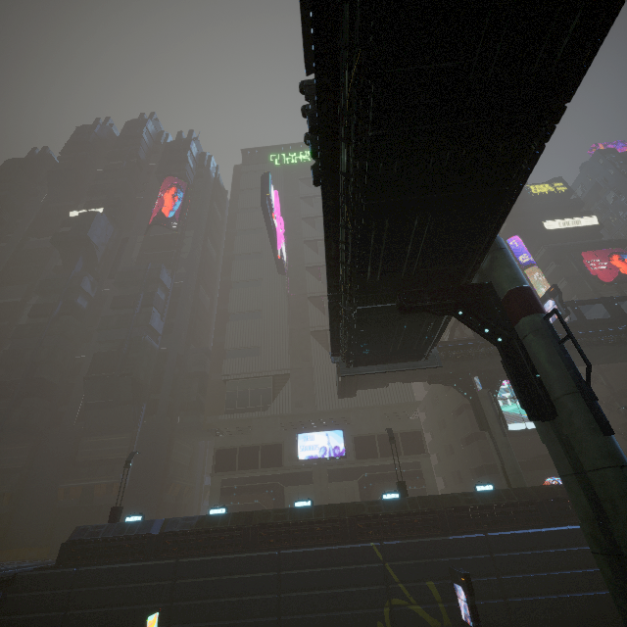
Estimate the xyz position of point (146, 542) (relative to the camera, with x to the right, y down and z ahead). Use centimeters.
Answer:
(-1035, 1417, 1942)

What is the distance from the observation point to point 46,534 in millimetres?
32156

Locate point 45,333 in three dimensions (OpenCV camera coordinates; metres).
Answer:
(-36.19, 2.71, 42.34)

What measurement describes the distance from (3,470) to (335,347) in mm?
45087

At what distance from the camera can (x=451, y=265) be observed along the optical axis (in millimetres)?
10758

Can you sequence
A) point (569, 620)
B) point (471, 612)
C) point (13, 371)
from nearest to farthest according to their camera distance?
1. point (471, 612)
2. point (569, 620)
3. point (13, 371)

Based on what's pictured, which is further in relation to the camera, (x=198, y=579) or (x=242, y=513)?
(x=242, y=513)

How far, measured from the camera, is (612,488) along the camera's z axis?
7445mm

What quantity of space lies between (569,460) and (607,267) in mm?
42718

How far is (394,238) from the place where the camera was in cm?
954

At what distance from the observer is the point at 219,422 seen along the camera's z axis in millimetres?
37781

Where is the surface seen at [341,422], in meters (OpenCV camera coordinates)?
(3.52, 13.79, 39.56)

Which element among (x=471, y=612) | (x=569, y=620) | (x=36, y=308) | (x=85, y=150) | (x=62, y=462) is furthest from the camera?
(x=85, y=150)

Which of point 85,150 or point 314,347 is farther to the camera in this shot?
point 85,150

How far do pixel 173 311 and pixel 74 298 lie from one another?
14.6m

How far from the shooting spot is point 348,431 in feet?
118

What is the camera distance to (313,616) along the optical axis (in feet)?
54.5

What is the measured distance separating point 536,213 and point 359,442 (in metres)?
43.3

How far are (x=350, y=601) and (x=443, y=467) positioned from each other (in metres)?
28.4

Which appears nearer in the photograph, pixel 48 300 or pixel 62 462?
pixel 62 462

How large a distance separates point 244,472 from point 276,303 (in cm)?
2287

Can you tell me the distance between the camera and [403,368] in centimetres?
1725

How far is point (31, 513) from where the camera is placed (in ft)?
111
